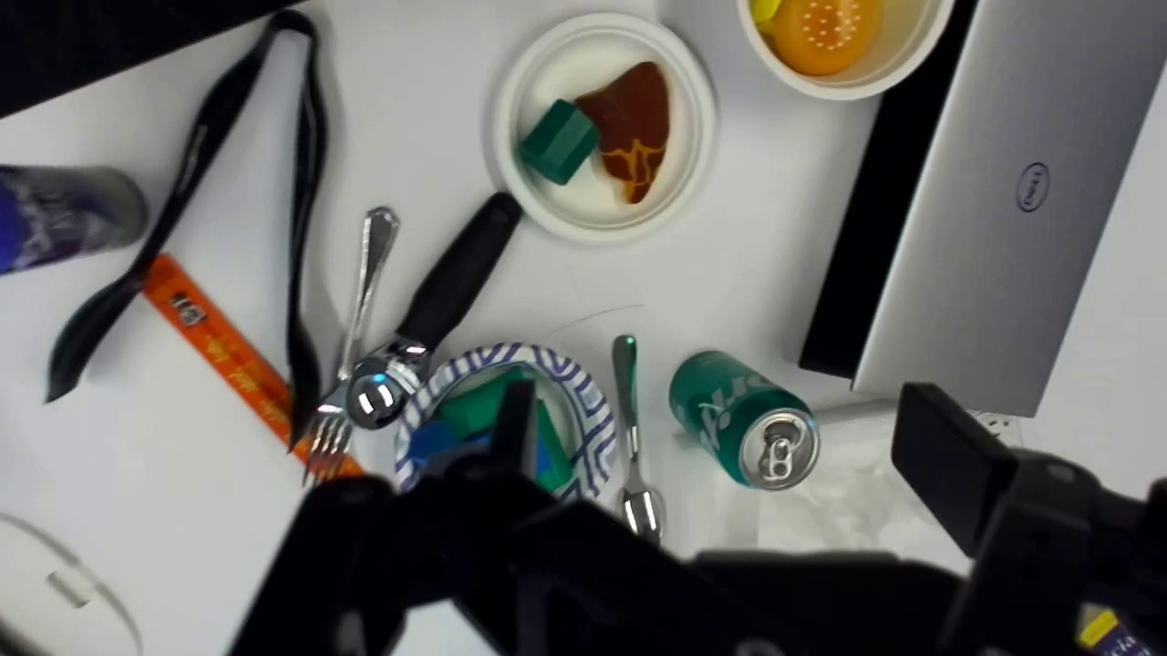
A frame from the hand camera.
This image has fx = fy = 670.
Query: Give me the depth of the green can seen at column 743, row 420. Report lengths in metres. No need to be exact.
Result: 0.40 m
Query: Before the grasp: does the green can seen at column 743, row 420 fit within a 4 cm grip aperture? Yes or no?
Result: no
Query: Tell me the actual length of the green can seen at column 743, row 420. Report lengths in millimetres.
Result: 119 mm
